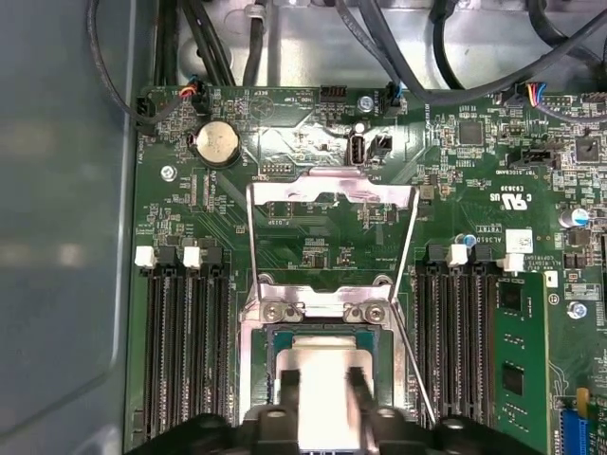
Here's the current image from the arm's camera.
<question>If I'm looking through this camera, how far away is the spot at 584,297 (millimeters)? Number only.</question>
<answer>178</answer>
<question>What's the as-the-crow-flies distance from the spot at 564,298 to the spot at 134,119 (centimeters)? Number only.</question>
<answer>21.9</answer>
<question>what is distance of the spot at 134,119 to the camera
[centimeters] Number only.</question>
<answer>17.3</answer>
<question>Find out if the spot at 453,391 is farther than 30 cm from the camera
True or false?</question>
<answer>False</answer>
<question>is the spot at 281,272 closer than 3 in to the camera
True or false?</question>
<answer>False</answer>
